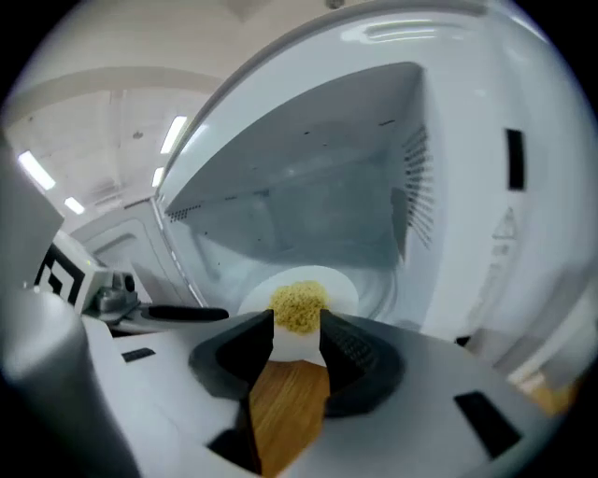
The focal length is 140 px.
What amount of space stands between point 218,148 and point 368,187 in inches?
10.46

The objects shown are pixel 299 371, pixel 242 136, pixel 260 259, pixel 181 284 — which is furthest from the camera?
pixel 260 259

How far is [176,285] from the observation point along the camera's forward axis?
0.178 m

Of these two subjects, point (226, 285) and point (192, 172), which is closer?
point (192, 172)

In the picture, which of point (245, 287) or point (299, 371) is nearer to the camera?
point (299, 371)

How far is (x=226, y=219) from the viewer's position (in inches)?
10.68

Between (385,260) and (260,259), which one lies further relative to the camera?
(260,259)

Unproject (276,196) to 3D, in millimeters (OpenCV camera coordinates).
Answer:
(-60, -121, 358)

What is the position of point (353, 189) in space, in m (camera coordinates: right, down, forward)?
(0.111, -0.107, 0.268)

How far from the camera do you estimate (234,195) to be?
0.268 metres

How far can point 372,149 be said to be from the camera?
0.178m

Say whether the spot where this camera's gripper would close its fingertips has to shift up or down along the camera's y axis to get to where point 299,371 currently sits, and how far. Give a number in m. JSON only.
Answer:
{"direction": "down", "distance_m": 0.102}

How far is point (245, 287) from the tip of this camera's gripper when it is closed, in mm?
171

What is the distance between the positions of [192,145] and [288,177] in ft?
0.782

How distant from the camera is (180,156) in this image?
85 mm

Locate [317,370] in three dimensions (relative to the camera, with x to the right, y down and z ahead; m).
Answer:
(0.021, 0.150, 0.132)

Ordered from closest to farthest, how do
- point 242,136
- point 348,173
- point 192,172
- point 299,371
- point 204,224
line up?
point 242,136 → point 192,172 → point 299,371 → point 204,224 → point 348,173

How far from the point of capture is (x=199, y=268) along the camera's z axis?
212mm

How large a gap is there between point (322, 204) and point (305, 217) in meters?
0.058

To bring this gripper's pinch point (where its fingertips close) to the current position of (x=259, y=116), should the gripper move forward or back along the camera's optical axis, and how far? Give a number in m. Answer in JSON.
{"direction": "back", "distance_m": 0.057}

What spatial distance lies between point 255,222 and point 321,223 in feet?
0.540

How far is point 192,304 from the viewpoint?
195 mm

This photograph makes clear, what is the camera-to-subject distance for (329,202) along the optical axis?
0.303 metres

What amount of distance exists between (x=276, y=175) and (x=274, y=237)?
0.556ft

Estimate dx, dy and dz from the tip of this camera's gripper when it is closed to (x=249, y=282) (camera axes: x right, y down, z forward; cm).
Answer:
(-8.9, 2.4, 15.1)

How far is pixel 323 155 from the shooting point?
0.687ft

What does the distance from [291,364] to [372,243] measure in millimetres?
261
